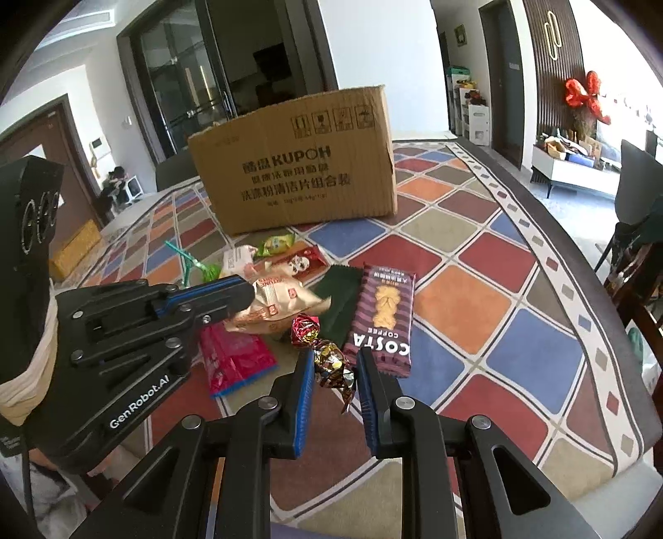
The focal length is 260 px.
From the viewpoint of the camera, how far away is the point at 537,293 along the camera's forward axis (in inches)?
6.68

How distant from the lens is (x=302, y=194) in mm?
276

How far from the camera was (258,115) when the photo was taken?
21.0 cm

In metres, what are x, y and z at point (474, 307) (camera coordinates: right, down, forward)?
(0.109, 0.017, 0.178)

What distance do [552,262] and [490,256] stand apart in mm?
73

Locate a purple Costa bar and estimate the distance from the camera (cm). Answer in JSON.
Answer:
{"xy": [383, 319], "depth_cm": 17.3}

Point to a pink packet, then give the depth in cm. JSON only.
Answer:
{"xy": [236, 361], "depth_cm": 17.2}

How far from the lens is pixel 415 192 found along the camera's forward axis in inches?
12.87

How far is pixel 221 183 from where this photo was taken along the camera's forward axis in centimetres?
27.2

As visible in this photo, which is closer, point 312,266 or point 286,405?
point 286,405

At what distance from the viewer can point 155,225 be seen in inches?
19.59

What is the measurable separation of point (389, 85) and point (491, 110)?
2.377 meters

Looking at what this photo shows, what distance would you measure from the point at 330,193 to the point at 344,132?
2.86 inches

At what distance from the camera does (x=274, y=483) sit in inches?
4.27

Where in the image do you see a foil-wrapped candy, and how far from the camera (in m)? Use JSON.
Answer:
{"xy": [330, 361], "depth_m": 0.117}

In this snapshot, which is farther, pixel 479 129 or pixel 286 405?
pixel 479 129

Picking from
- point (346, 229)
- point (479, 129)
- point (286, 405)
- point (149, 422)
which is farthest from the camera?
point (479, 129)

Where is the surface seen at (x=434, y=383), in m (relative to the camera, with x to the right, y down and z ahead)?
(0.061, 0.061, 0.142)

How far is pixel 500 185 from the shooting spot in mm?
311

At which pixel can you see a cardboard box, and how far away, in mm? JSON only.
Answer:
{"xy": [296, 165], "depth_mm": 251}

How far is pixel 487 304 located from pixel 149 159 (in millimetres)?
2351
